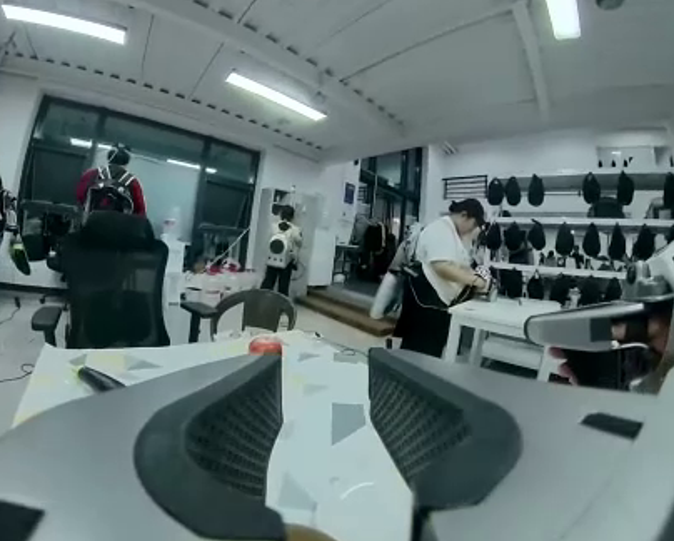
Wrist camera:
- closest to cam between the point at 504,199 and the point at 329,388?
A) the point at 329,388 B) the point at 504,199
- A)
- Compare the depth of the point at 279,177 and the point at 157,221; which is closer to the camera?
A) the point at 279,177 B) the point at 157,221
- B)
- What's the distance from my viewpoint to the point at 274,182?
A) 2.49 meters B) 0.92 meters C) 1.52 meters D) 4.10 meters
- D)
- What's the camera's distance to the point at 359,111?
A) 2.68 meters B) 1.49 meters
- A)
- 7.8 meters — is the point at 284,176 closer than that to the camera?
A) No B) Yes
- B)
- Judging from the image, how far is the point at 279,177 from the point at 359,111?
A) 0.59 meters B) 1.09 meters C) 1.99 meters
- C)
